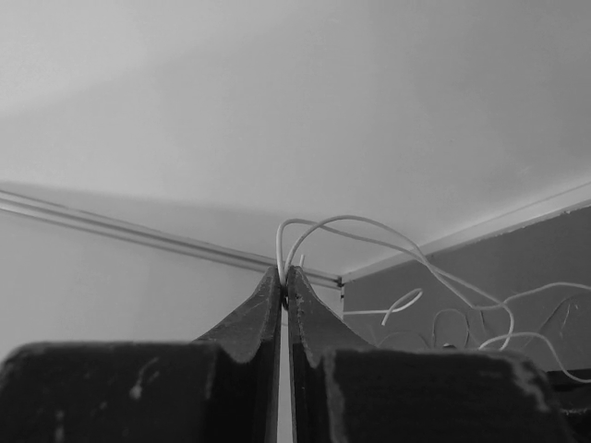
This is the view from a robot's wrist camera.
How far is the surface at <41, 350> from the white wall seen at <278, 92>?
Estimated: 38.4 cm.
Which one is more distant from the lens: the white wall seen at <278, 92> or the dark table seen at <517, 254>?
The dark table is further away.
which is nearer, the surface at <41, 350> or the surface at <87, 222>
It's the surface at <41, 350>.
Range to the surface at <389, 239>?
Roughly 70.3 cm from the viewpoint.
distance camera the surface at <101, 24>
Depth: 32.5 cm.
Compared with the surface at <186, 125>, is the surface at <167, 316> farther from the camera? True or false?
True.
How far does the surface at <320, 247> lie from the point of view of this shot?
I'd say 78.1 cm.
